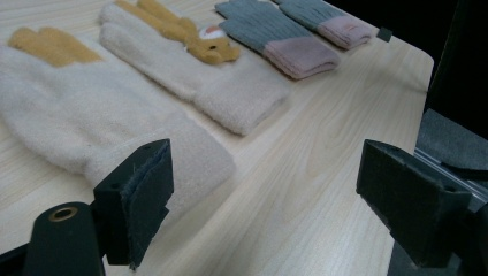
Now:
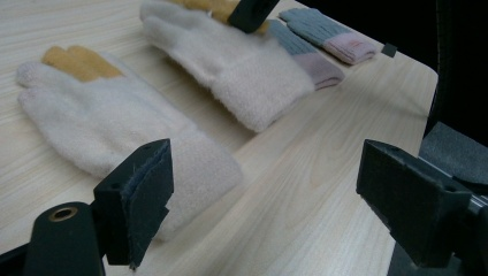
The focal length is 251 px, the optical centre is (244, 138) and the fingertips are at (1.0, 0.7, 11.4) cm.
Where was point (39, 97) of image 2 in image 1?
[4, 84]
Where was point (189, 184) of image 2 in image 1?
[177, 178]
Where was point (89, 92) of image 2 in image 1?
[62, 78]
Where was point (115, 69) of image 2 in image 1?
[93, 53]
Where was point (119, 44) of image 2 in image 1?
[97, 26]
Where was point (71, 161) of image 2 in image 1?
[43, 156]
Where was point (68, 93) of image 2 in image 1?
[38, 80]
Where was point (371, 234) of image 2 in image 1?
[371, 225]
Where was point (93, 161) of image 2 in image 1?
[67, 155]
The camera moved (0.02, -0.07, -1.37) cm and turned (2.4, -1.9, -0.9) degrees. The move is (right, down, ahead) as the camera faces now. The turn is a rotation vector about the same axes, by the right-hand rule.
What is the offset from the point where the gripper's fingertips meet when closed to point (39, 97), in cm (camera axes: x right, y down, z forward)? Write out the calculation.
Match in image 1: (4, 84)
Lens distortion: small
Corrected for the turn = (4, 84) rotated by (-2.4, 1.9, 0.9) degrees = (22, 93)
Disparity in x = 22 − 39 = -17 px
Pixels from centre = 22 − 244 = -222 px
Depth = (focal length × move right − pixels from centre × move ahead) / disparity = (251 × 0.02 − (-222) × (-1.37)) / (-17) = (5.02 − 304.14) / (-17) = -299.12 / (-17) = 17.6 cm
Right of the camera = (x − centre x) × depth / focal length = (39 − 244) × 17.6 / 251 = -14.4 cm
Down from the camera = (y − centre y) × depth / focal length = (97 − 138) × 17.6 / 251 = -2.9 cm
From the fingertips = (right, down, depth) − fingertips = (-14.4, -2.9, 17.6) − (1.0, 0.7, 11.4) = (-15.4, -3.6, 6.2) cm
Would closing now pinch that exact spot? no
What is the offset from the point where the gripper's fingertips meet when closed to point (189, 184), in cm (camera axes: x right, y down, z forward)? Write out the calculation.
Match in image 1: (177, 178)
Lens distortion: small
Corrected for the turn = (177, 178) rotated by (-2.4, 1.9, 0.9) degrees = (185, 187)
Disparity in x = 185 − 189 = -4 px, too small to triangulate
Estimated depth ≈ 15.2 cm
Right of the camera = (x − centre x) × depth / focal length = (189 − 244) × 15.2 / 251 = -3.3 cm
Down from the camera = (y − centre y) × depth / focal length = (184 − 138) × 15.2 / 251 = 2.8 cm
From the fingertips = (right, down, depth) − fingertips = (-3.3, 2.8, 15.2) − (1.0, 0.7, 11.4) = (-4.3, 2.1, 3.8) cm
Would closing now pinch that exact spot? no
